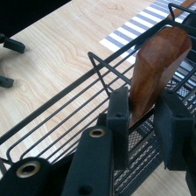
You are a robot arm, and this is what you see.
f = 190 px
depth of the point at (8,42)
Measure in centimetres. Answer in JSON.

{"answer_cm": 42.0}

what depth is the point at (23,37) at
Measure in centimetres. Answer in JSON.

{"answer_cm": 47.9}

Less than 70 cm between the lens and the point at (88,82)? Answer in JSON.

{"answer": true}

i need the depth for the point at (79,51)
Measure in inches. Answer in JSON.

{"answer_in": 15.6}

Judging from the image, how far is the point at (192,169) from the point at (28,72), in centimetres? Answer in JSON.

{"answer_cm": 37.9}

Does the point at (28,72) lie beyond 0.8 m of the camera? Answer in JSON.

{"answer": false}

